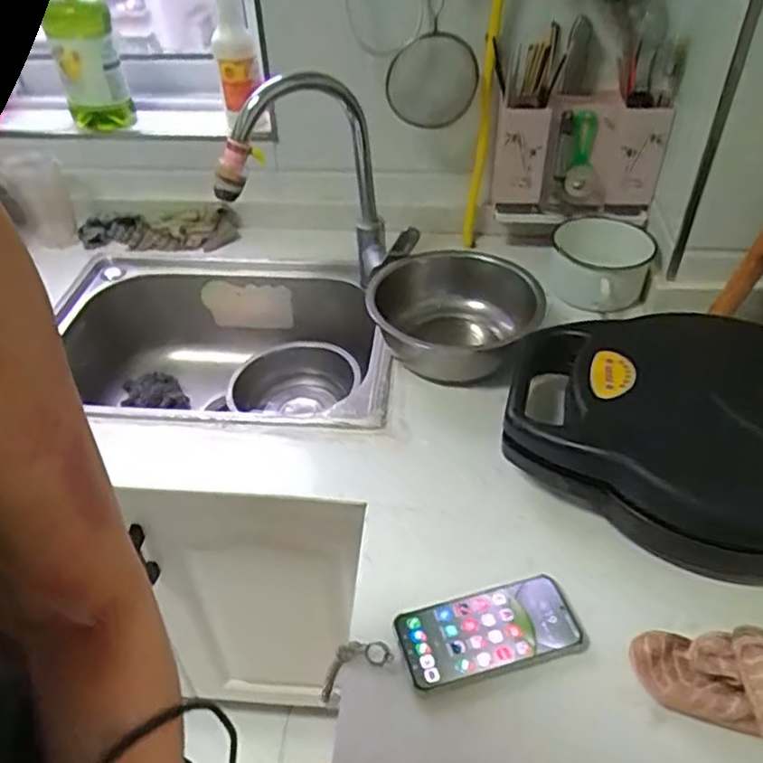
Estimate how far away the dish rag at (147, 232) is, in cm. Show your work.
Edges: (78, 228), (239, 228)
True size parallel to the image plane ≈ 26.7 cm
Size in pixels = 239 - 78 = 161 px
Focal length ≈ 670 px
Distance = focal length · true size / size in pixels = 670 · 26.7 / 161 = 111.1 cm
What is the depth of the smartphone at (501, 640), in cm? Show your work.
Edges: (403, 657), (573, 610)
True size parallel to the image plane ≈ 15.9 cm
Size in pixels = √((573 - 403)² + (657 - 610)²) = 176 px
Distance = focal length · true size / size in pixels = 670 · 15.9 / 176 = 60.5 cm
